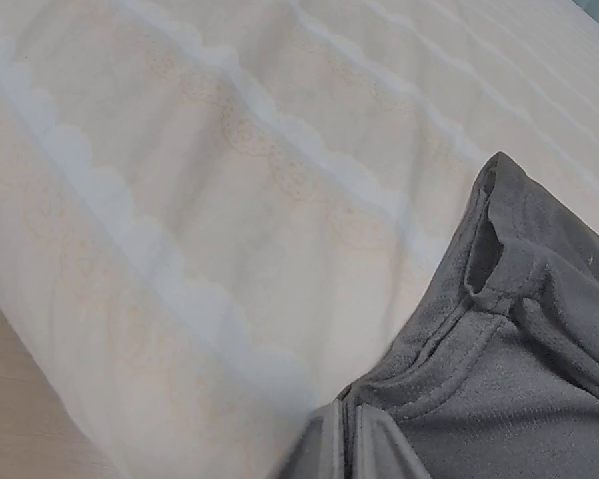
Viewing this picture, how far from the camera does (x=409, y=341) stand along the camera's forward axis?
105 mm

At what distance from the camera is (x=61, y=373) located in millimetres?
97

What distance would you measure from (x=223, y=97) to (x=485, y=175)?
0.418 ft

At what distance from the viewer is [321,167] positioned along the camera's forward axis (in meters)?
0.136

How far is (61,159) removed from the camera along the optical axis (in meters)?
0.114

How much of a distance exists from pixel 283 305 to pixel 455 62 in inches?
8.45

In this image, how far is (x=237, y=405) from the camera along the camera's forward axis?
9.2cm

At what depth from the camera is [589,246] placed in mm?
121

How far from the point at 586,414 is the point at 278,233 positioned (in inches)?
5.63

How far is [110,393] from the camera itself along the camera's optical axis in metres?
0.092

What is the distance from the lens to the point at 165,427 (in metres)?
0.089

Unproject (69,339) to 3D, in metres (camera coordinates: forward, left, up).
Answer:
(0.096, 0.072, -0.030)

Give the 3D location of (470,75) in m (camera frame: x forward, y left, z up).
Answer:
(0.211, -0.118, 0.117)

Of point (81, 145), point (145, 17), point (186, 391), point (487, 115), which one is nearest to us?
point (186, 391)

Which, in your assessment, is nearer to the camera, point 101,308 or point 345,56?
point 101,308

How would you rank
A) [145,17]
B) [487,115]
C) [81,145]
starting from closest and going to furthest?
[81,145]
[145,17]
[487,115]

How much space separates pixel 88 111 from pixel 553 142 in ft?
0.902

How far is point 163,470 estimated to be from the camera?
0.088 metres

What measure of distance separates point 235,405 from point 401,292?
6.5 cm

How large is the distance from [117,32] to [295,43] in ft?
0.303

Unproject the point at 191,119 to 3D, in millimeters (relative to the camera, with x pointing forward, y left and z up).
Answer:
(131, 43, 47)

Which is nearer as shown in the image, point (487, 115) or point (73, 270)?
point (73, 270)

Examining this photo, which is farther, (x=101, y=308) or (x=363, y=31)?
(x=363, y=31)
